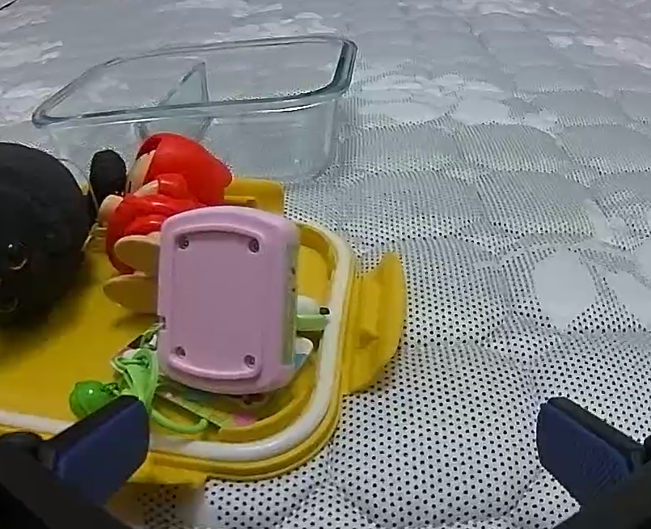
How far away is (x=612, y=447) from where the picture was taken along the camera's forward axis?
94 mm

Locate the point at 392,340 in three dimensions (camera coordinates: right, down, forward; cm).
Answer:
(2.3, 2.6, 20.7)

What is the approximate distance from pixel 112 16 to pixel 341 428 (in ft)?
2.694

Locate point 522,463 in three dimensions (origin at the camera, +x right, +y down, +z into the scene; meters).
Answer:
(0.063, 0.064, 0.179)

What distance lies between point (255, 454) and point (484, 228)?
0.164 m

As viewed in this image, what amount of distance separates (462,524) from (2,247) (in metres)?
0.183

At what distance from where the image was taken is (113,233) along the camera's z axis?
0.228 metres

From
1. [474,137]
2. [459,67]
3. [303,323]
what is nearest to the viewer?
[303,323]

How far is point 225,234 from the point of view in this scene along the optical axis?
18.7cm

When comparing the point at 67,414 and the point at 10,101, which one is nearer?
the point at 67,414

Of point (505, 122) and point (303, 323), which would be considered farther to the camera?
point (505, 122)

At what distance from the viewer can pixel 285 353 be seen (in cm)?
18.7

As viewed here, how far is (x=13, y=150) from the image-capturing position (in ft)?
0.729

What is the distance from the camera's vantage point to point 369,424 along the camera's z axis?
195 millimetres

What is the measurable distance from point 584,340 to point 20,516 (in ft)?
0.671

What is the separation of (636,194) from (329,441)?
232 millimetres

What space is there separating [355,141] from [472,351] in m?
0.197

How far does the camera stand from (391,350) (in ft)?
0.668

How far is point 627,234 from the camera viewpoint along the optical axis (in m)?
0.275

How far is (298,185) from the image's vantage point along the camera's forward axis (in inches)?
13.00

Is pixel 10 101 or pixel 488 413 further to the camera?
pixel 10 101

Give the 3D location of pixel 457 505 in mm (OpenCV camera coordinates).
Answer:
(40, 74, 171)

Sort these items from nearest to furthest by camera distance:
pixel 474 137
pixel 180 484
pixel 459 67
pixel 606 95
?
pixel 180 484
pixel 474 137
pixel 606 95
pixel 459 67
